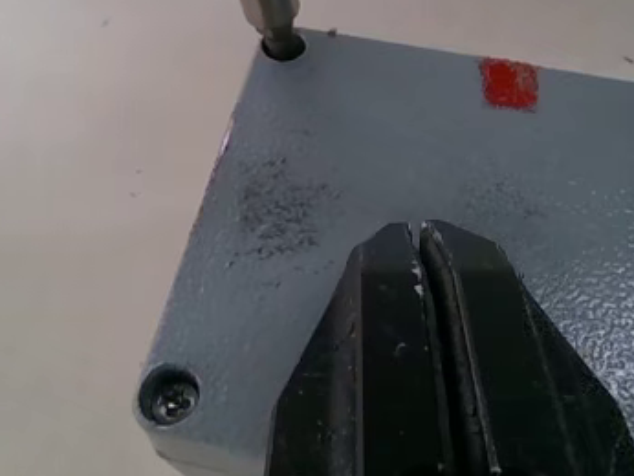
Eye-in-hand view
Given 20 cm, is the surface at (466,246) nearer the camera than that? yes
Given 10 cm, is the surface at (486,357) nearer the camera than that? yes
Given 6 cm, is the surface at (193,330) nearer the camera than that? no
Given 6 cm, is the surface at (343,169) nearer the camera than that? no
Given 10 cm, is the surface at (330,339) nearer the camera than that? yes
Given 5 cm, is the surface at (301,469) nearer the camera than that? no
